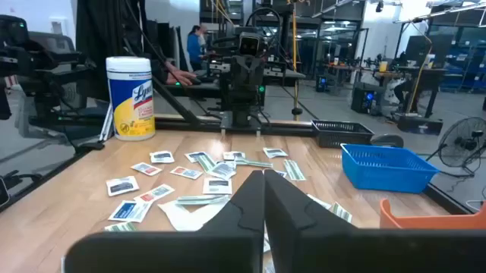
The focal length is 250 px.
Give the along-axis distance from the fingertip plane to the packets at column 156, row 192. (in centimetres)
The packets at column 156, row 192 is 27.2 cm ahead.
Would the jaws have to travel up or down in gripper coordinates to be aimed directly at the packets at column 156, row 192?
Go down.
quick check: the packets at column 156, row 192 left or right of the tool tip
My answer: left.
